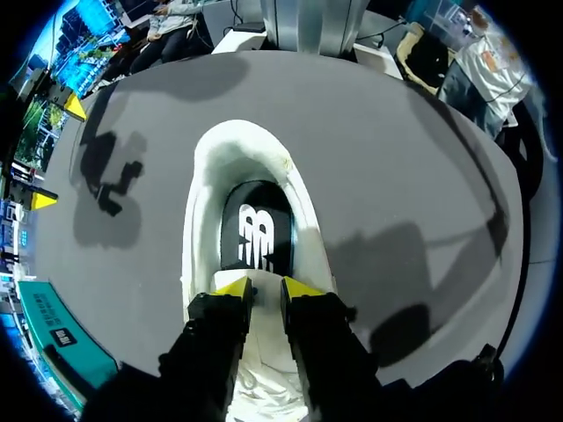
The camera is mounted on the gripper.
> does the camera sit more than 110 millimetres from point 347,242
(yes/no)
yes
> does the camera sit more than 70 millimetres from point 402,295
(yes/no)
yes
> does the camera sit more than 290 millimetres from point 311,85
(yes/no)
no
